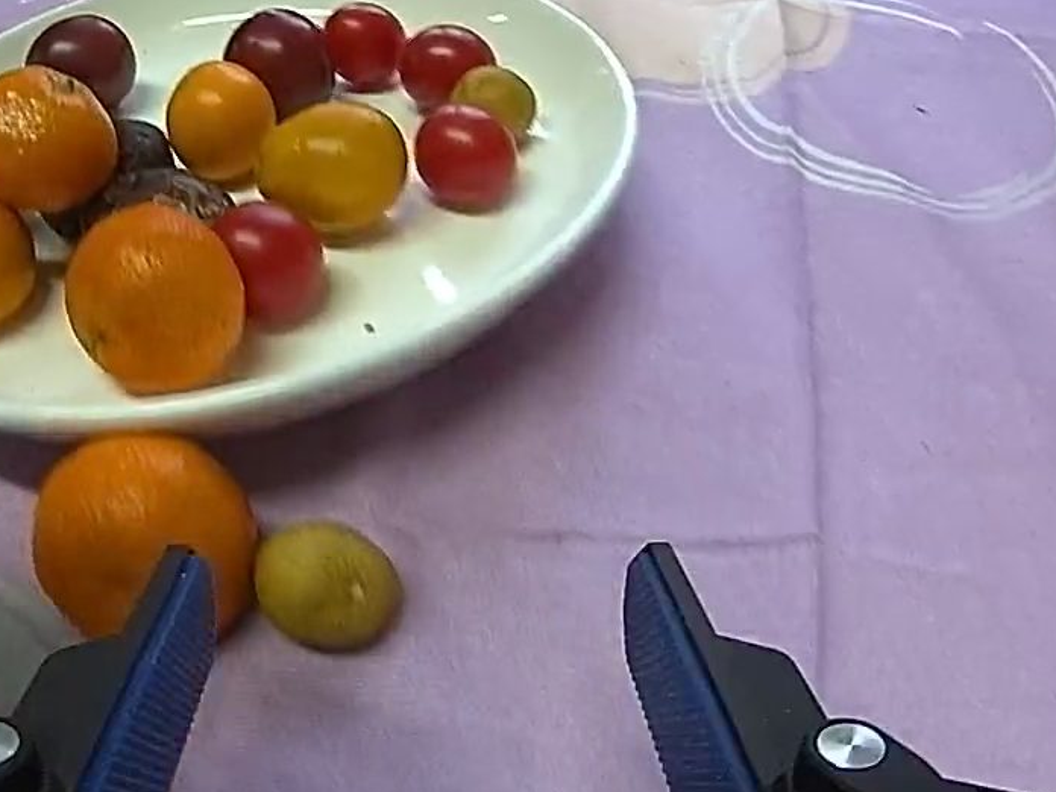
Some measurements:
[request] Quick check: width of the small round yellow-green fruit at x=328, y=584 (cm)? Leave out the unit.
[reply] 2.8
